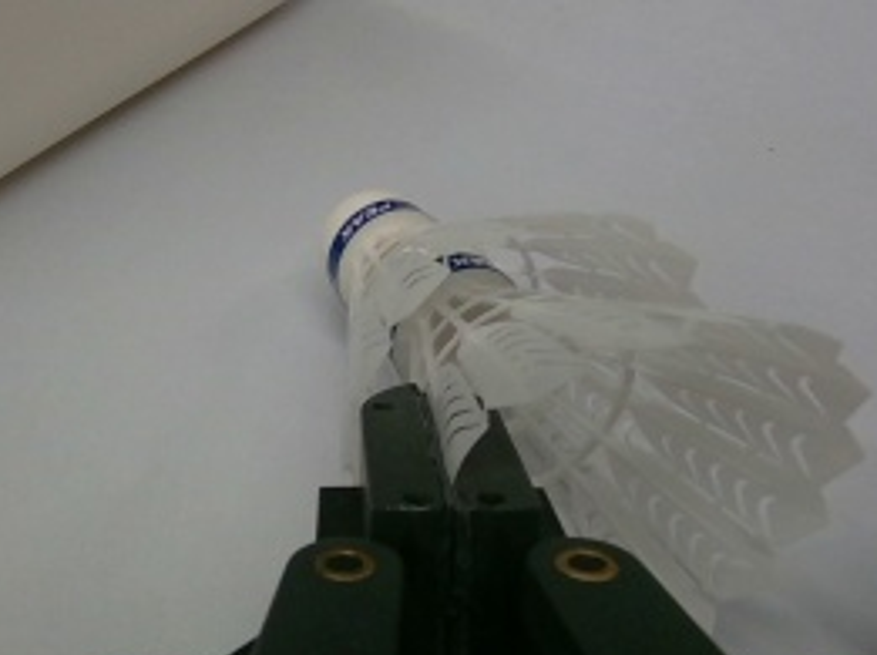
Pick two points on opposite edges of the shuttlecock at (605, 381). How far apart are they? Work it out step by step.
Actual size ≈ 10.6 cm
Edges: (335, 219), (824, 514)
Apparent size = √((824 - 335)² + (514 - 219)²) = 571 px
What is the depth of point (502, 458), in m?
0.089
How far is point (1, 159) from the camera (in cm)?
20.1
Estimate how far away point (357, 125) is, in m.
0.212
